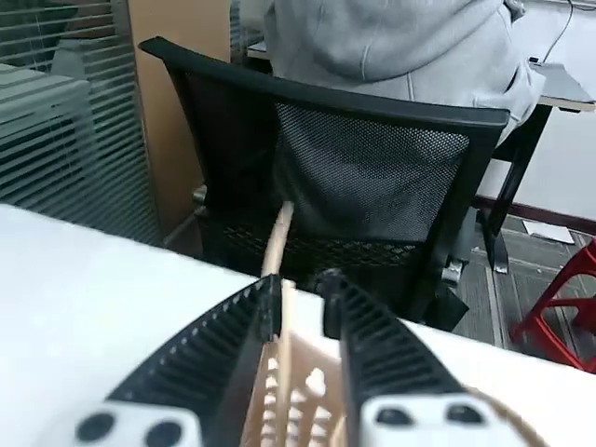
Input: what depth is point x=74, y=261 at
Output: Relative to the camera, point x=74, y=261 sits at a depth of 47.8 cm.
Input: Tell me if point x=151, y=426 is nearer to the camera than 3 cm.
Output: No
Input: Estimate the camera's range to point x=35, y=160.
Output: Looking through the camera, point x=35, y=160 is about 74.6 cm away.
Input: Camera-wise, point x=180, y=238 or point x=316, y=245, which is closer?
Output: Between point x=180, y=238 and point x=316, y=245, the lens is nearest to point x=316, y=245.
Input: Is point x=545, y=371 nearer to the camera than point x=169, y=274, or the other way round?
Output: Between point x=169, y=274 and point x=545, y=371, the one closer to the camera is point x=545, y=371.
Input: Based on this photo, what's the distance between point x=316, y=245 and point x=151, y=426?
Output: Measured in 3D, the distance from point x=316, y=245 to point x=151, y=426 is 61.7 cm.
